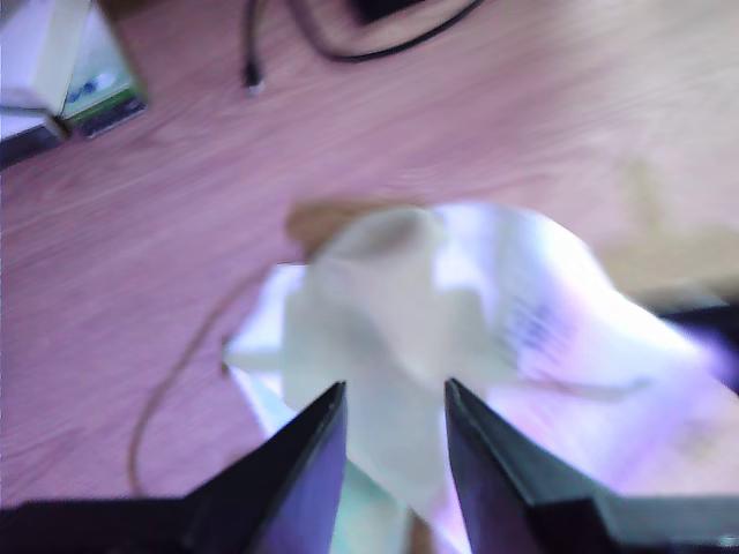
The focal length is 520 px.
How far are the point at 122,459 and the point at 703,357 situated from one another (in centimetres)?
31.2

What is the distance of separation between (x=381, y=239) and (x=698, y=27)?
0.875 feet

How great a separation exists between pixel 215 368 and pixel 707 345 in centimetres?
26.3

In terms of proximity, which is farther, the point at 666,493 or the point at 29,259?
the point at 29,259

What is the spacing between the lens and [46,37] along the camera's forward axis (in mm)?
313

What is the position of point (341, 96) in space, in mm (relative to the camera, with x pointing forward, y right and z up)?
(365, -25, 131)

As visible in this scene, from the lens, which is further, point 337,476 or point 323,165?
point 323,165

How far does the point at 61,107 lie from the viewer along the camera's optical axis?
333 millimetres

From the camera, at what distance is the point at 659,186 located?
0.340 metres

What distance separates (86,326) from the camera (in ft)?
1.110

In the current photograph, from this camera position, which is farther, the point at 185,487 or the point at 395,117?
the point at 395,117

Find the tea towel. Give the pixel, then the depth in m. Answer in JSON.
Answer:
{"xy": [450, 313], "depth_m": 0.315}

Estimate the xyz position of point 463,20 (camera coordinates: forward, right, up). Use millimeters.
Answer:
(372, 61, 187)

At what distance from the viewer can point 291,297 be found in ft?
1.104

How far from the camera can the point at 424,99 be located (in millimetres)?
361

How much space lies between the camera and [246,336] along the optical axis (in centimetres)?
33.2

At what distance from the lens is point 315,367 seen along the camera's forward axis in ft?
1.068

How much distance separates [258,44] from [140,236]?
0.524ft
